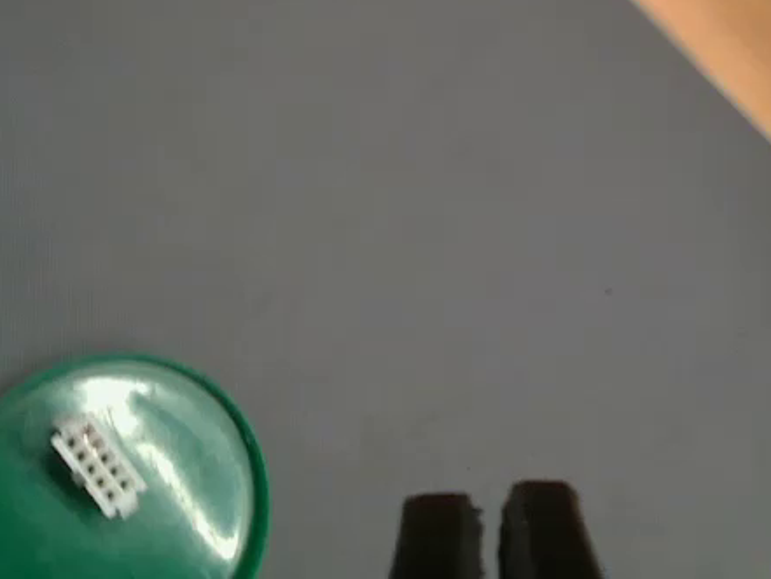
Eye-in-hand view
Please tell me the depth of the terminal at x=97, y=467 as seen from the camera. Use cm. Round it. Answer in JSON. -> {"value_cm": 30}
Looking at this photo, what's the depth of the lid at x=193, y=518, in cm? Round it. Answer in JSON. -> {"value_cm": 30}
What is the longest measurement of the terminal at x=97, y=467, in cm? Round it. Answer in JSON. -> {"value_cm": 3}
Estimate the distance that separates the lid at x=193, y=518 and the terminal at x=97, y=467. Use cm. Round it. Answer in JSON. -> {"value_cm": 3}
